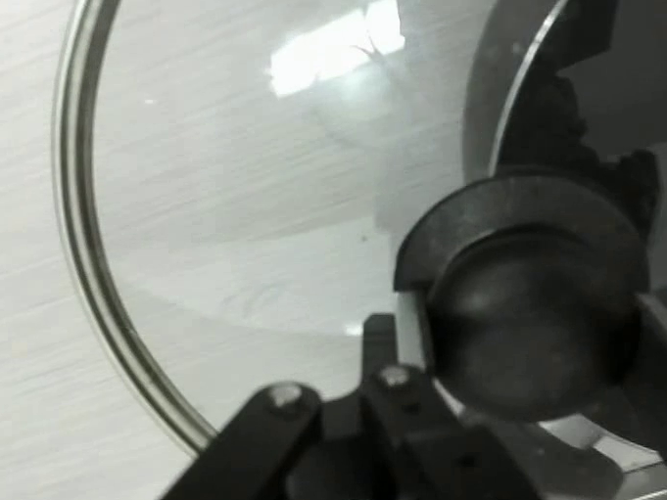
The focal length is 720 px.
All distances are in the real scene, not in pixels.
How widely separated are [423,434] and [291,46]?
245mm

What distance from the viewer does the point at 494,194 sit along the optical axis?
14.9cm

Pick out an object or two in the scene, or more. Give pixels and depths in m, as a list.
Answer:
- black knob [534, 326]: 0.143 m

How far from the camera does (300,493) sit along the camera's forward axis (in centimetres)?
11.5

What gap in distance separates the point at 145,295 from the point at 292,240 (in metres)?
0.084

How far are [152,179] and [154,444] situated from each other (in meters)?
0.173

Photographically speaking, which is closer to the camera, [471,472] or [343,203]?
[471,472]

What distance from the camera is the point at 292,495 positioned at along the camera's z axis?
0.372ft

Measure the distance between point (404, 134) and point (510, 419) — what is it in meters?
0.202

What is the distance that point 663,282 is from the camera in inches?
7.20

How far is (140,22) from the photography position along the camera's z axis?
315 mm

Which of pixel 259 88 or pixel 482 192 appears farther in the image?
pixel 259 88

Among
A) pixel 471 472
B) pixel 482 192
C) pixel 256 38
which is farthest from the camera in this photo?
pixel 256 38

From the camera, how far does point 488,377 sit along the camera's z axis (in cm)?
14.8

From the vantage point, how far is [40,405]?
423 mm

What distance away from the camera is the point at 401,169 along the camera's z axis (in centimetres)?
34.2

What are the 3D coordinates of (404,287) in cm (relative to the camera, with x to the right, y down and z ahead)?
(1.6, 0.8, 16.0)

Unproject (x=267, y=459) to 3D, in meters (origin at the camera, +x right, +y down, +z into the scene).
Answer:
(-0.009, 0.030, 0.105)
